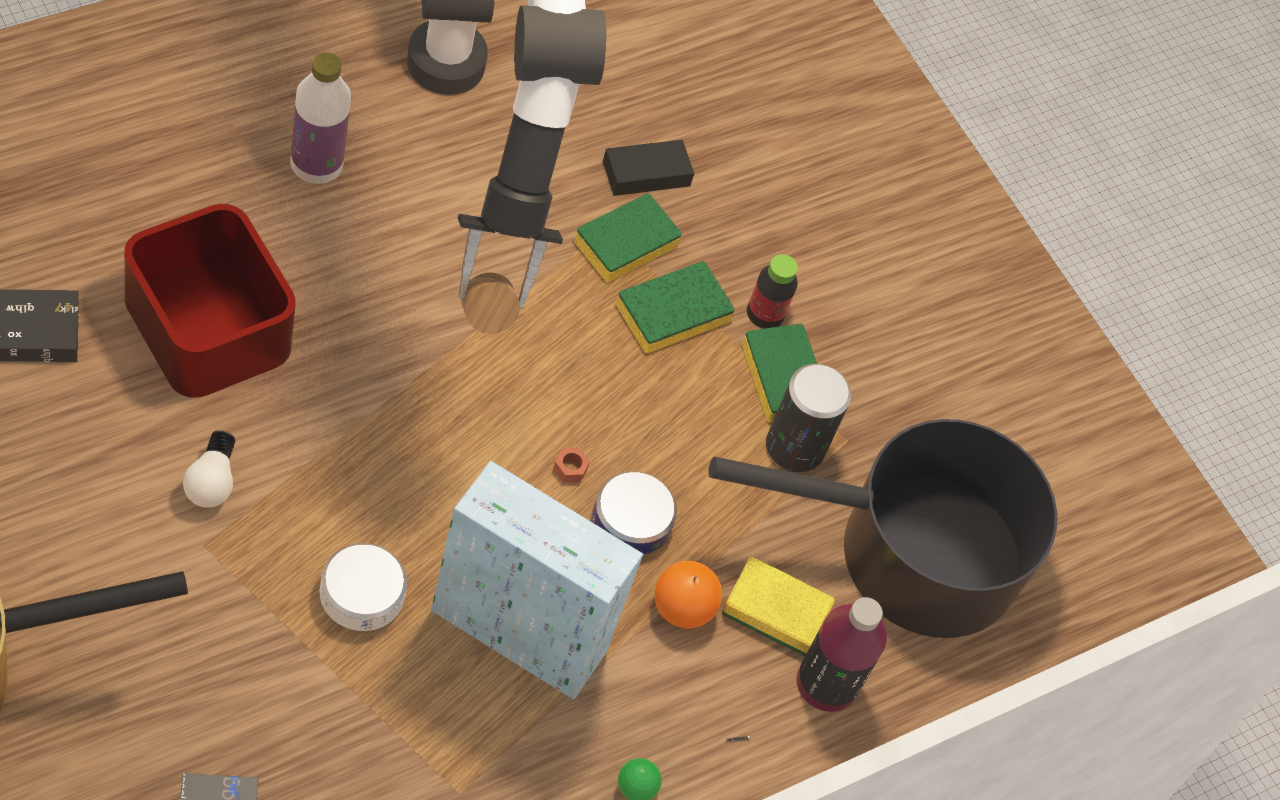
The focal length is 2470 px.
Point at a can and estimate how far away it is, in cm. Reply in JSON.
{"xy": [636, 510], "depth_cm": 254.2}
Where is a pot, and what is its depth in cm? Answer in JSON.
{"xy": [937, 521], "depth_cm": 263.5}
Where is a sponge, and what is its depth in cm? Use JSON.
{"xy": [674, 306], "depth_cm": 269.4}
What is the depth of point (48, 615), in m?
2.28
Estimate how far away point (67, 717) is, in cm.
235.6
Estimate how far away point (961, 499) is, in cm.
265.4
